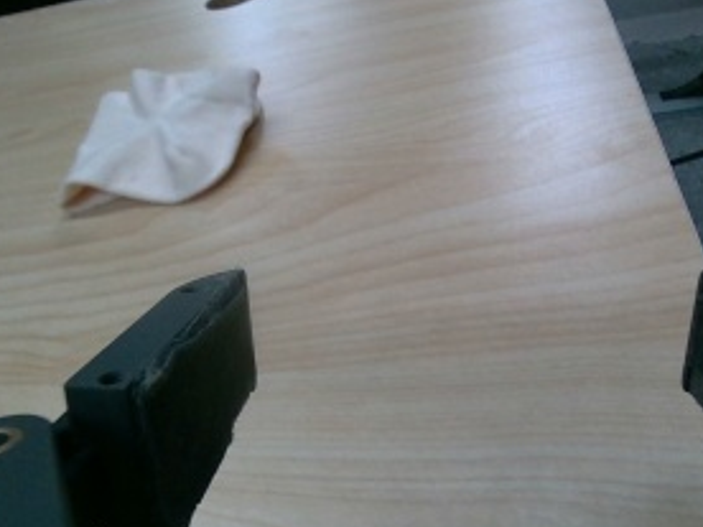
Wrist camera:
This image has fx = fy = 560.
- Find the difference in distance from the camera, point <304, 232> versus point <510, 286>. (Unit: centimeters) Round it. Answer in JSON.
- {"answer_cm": 5}
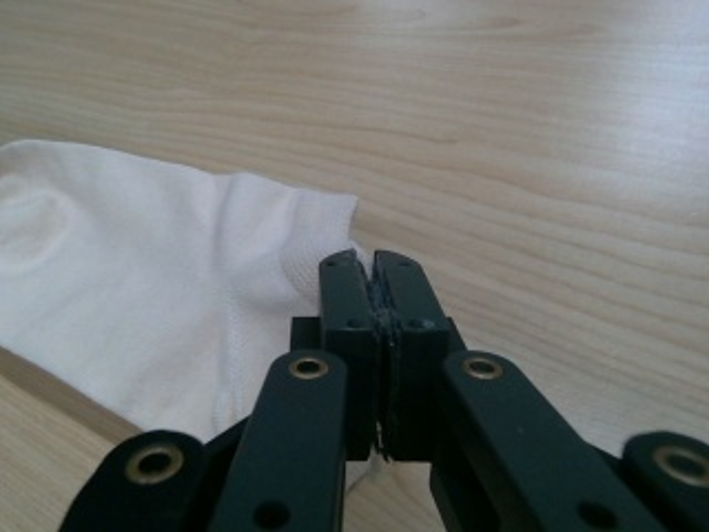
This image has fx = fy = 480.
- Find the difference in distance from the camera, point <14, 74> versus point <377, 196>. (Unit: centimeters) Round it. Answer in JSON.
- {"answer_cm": 10}
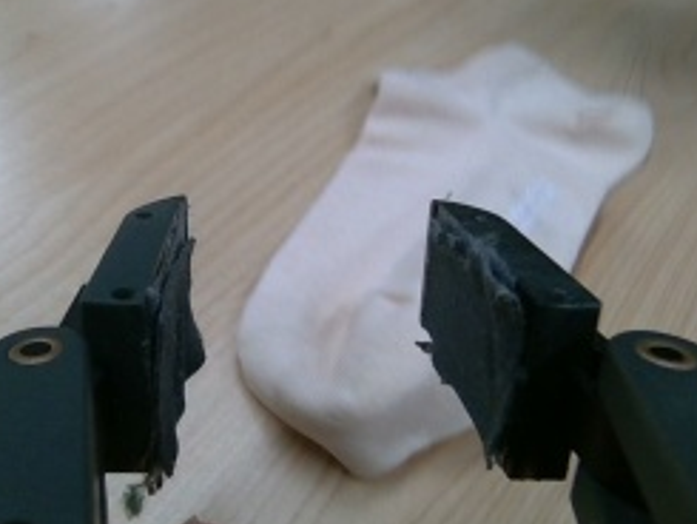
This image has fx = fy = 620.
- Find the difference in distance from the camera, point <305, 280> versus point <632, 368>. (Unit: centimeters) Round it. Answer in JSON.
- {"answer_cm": 10}
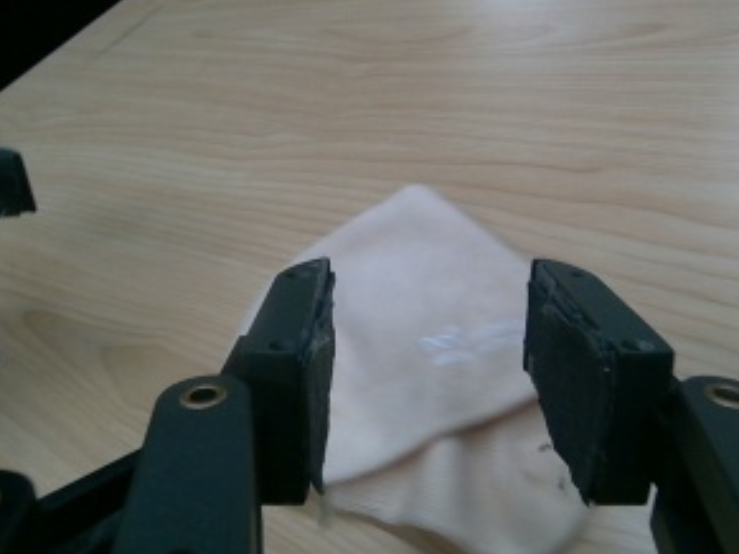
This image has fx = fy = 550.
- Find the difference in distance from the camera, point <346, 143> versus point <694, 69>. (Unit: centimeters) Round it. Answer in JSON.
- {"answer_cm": 4}
